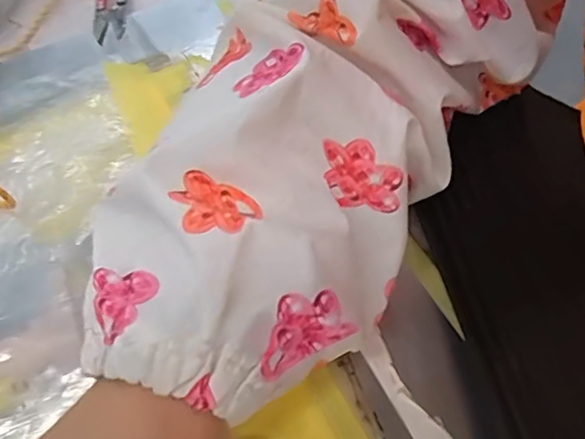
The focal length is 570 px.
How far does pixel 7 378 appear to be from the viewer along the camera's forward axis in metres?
0.23

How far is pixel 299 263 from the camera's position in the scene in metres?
0.18

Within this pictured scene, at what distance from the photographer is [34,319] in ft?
0.81

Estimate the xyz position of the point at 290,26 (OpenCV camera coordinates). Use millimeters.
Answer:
(-1, -71, 211)

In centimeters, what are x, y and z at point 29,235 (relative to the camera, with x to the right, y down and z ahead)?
(-12.2, 0.8, 27.4)

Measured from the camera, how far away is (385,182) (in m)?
0.20

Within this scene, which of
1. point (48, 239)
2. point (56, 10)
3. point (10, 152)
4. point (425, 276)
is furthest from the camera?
point (56, 10)

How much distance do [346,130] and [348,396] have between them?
96 millimetres

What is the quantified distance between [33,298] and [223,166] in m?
0.12

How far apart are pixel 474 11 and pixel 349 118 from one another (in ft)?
0.27

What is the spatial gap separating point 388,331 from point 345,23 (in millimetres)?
119

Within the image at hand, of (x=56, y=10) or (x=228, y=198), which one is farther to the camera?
(x=56, y=10)

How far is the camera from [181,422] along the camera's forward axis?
0.17 metres

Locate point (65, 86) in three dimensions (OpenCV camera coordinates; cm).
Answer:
(-13.2, -7.7, 34.2)

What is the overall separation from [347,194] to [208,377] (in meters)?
0.08

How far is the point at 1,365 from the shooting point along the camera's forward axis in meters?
0.24

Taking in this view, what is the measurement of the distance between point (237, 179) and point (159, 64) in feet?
0.62

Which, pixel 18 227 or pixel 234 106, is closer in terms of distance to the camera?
pixel 234 106

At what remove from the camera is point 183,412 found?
166 mm

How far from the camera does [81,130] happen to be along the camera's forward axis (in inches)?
12.41

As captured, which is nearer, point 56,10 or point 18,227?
point 18,227

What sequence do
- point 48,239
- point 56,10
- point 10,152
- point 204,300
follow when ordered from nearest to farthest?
point 204,300 → point 48,239 → point 10,152 → point 56,10

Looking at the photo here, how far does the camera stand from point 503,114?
0.27 m
